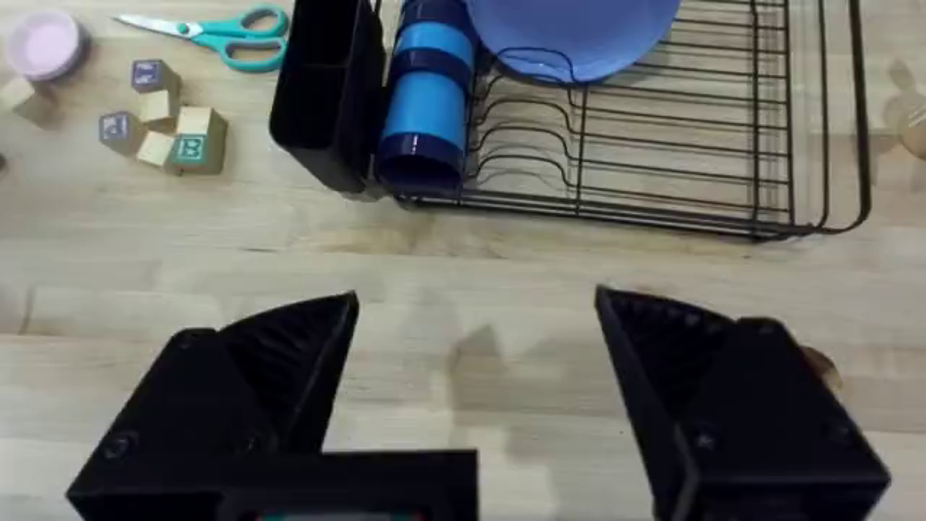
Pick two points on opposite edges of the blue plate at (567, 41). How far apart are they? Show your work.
Physical size ≈ 15.7 cm
Edge pixels: (482, 41), (657, 41)
Size in the image = 657 - 482 = 175 px
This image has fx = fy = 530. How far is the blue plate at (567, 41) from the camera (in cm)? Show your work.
Depth = focal length · physical size / size in the image = 530 · 15.7 / 175 = 47.5 cm
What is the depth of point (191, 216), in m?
0.52
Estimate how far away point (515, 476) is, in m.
0.45
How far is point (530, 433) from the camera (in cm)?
45.6
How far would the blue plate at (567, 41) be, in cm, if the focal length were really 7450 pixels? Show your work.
Depth = focal length · physical size / size in the image = 7450 · 15.7 / 175 = 668.4 cm
